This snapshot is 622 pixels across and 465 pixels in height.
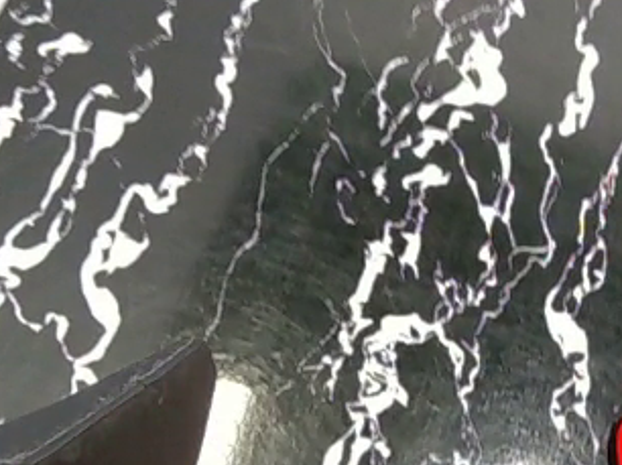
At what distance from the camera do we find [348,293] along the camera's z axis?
383 mm

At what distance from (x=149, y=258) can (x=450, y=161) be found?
6.02 inches

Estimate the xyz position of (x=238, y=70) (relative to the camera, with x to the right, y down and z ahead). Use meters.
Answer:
(-0.034, -0.081, 0.414)

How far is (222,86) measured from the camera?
1.351ft

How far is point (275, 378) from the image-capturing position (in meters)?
0.375

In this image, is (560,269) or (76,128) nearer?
(560,269)

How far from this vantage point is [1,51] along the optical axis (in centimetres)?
42.1

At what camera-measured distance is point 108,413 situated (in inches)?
4.37

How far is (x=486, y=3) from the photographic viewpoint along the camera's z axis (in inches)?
16.46

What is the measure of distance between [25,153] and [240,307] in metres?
0.127

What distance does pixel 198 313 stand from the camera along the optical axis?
384 millimetres

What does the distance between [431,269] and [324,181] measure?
0.068m

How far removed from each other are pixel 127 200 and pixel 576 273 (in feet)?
0.726

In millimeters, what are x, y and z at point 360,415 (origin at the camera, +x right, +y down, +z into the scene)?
(24, 86, 369)

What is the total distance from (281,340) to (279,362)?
0.035 feet

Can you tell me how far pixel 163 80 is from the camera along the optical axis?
41.4cm

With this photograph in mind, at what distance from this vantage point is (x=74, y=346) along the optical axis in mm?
383

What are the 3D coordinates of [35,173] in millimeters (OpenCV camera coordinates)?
(-128, -27, 405)

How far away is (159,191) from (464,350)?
16.5cm

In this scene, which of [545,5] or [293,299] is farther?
[545,5]

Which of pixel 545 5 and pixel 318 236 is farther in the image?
pixel 545 5
